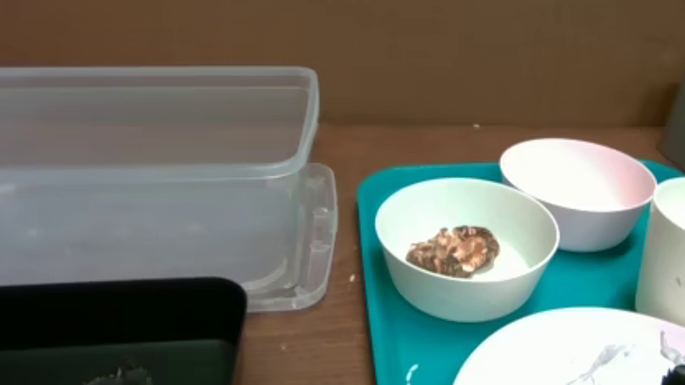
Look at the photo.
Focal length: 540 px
distance camera the point at column 572, row 81
Tell me briefly.
=> About 57.5 cm from the camera.
Compare the depth of the point at column 613, row 300 and the point at column 2, row 127. Which is farther? Tell me briefly.
=> Looks like the point at column 2, row 127.
What's the straight distance from the point at column 613, row 300 over to the point at column 2, row 127? Tell me briefly.
=> 49.7 cm or so.
What's the distance to the point at column 672, row 137 from the camera position? Tell me briefly.
=> 52.2 cm or so.
i need the depth for the point at column 535, row 213
Tell me briefly.
=> Close to 35.6 cm.
